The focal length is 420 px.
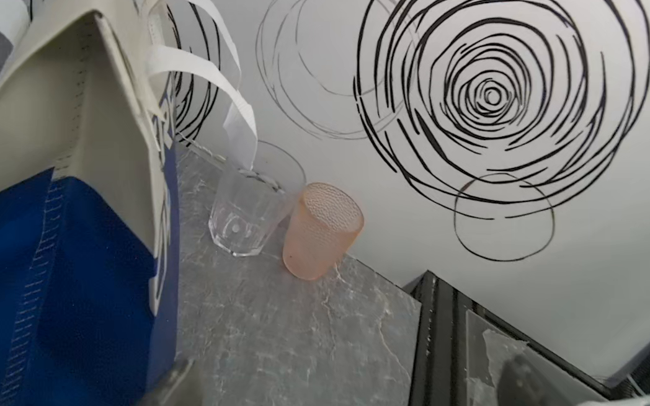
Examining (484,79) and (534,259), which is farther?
(534,259)

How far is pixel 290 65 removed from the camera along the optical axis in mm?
519

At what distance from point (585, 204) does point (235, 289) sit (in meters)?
0.404

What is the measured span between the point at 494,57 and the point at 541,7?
0.218 feet

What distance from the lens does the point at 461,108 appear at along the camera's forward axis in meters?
0.474

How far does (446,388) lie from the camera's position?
1.453 ft

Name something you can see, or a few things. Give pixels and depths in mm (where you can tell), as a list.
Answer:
- pink textured cup (323, 240): 425 mm
- clear faceted tumbler (247, 207)

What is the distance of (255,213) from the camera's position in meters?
0.422

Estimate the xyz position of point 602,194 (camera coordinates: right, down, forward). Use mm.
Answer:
(323, -10, 468)

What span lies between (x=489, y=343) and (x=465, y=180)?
0.185 metres

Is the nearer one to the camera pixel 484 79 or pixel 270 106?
pixel 484 79

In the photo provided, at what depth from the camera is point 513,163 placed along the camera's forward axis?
484 mm

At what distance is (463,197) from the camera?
20.53 inches

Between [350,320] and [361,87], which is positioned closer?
[350,320]

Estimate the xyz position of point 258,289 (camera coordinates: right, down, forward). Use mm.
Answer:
(-64, 76, 431)

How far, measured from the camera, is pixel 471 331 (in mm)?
525

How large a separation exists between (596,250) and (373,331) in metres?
0.289

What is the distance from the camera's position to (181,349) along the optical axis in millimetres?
354
